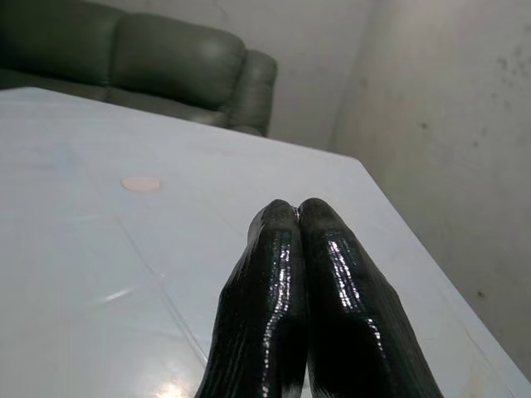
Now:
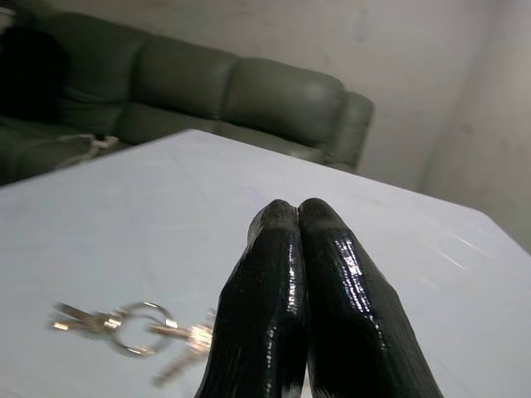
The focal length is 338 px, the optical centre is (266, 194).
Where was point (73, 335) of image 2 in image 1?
out of view
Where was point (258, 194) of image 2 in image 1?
[73, 151]
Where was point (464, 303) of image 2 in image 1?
hidden
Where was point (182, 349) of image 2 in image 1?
out of view
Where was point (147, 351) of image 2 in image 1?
out of view
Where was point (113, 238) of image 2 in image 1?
out of view
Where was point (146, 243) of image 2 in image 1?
out of view
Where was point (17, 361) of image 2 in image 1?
out of view
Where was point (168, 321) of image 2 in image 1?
out of view
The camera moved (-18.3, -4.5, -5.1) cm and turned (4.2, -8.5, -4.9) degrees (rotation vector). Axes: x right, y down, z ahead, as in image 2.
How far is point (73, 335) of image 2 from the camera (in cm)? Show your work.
Match in image 1: out of view, so can't triangulate
Depth ≈ 22.6 cm
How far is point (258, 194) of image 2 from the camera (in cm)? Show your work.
Match in image 1: (73, 151)
Lens distortion: small
With the camera's turn undone = (73, 151) rotated by (-4.2, 8.5, 4.9) degrees = (139, 165)
Parallax in x = 139 - 258 = -119 px
Pixels from centre = 139 - 266 = -127 px
Depth = (focal length · move right - pixels from centre · move ahead) / parallax = (338 · (-18.3) - (-127) · (-5.1)) / (-119) = (-6185.4 - 647.7) / (-119) = -6833.1 / (-119) = 57.4 cm
